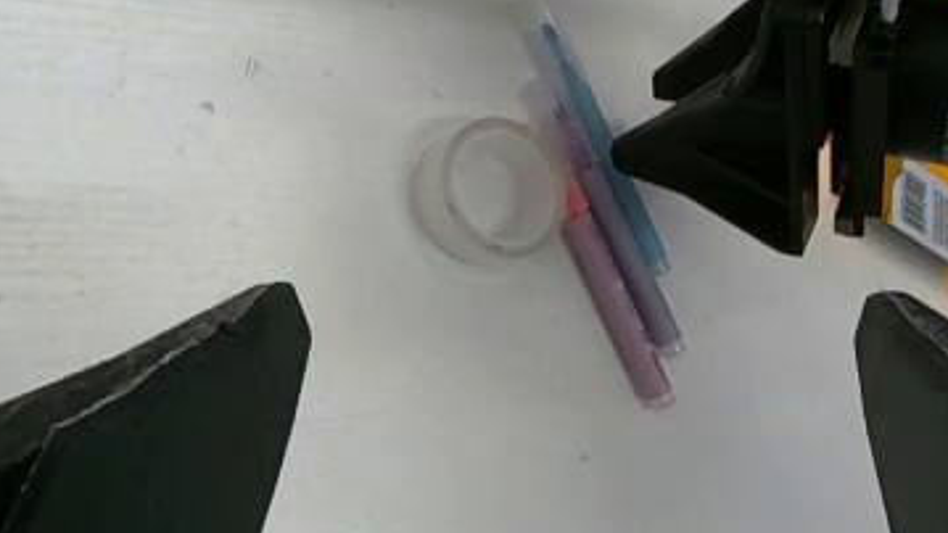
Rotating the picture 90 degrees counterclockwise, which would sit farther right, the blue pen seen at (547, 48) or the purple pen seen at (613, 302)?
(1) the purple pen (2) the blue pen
(1) the purple pen
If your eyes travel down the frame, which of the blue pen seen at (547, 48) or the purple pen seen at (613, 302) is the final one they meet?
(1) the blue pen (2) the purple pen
(2) the purple pen
